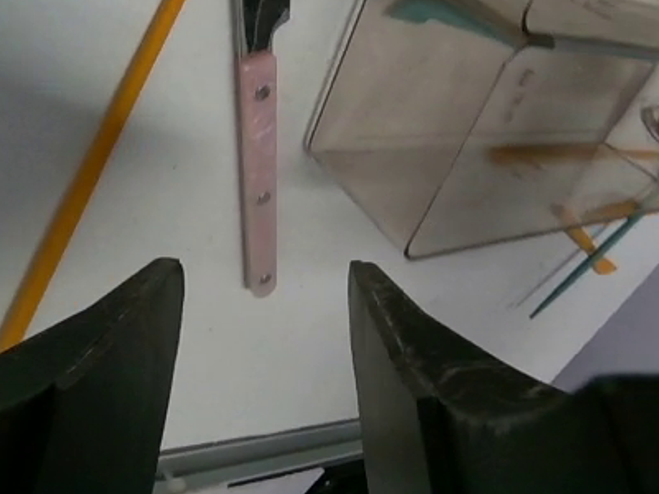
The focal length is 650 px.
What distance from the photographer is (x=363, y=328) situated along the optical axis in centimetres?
12.4

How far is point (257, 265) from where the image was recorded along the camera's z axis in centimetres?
26.7

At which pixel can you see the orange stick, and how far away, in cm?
(109,130), 18.6 cm

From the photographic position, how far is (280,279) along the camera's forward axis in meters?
0.292

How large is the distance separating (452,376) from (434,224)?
135 millimetres

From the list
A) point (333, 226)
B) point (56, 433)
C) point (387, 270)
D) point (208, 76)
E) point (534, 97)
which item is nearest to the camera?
point (56, 433)

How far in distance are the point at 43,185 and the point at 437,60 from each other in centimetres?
15.1

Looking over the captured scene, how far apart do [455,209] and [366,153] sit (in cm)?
4.1

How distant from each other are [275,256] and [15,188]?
0.376 feet

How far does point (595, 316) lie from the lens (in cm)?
62.3

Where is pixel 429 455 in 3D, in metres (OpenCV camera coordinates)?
(0.010, 0.021, 0.069)

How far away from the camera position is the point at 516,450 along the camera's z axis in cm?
4.7

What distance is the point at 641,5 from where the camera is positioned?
12.11 inches

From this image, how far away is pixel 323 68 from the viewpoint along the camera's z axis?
22.1 cm

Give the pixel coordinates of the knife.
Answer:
(261, 165)

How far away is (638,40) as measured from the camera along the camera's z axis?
22.6 cm

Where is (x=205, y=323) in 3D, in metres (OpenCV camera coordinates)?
(-0.054, 0.033, 0.281)

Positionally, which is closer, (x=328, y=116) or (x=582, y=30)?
(x=582, y=30)

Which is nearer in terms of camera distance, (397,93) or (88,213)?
(88,213)

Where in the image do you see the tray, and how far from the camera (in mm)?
[513, 130], 320 mm
